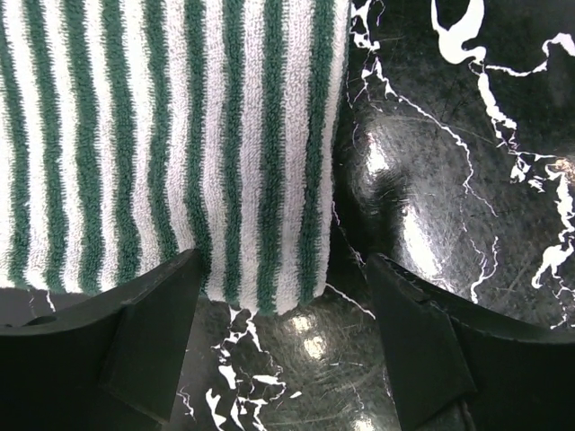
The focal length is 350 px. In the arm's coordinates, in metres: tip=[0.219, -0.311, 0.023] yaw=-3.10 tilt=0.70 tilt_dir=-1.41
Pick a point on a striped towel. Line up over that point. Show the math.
Striped towel: at (166, 125)
Spot straight below the gripper: (284, 264)
Error right in the picture ≈ -0.046 m
Error up in the picture ≈ 0.057 m
Picture right, in the arm's axes = (cos(yaw), sin(yaw)) = (cos(-3.10), sin(-3.10)) = (-0.999, -0.042)
Picture up, in the arm's axes = (-sin(yaw), cos(yaw)) = (0.042, -0.999)
Move = error right × picture right + error up × picture up = -0.046 × (-0.999, -0.042) + 0.057 × (0.042, -0.999) = (0.048, -0.055) m
New position = tip + move = (0.219, -0.311) + (0.048, -0.055) = (0.267, -0.366) m
Distance to move = √(0.048² + (-0.055)²) = 0.073 m
Lined up already (within 0.02 m)? 0.073 ≥ 0.02, so no
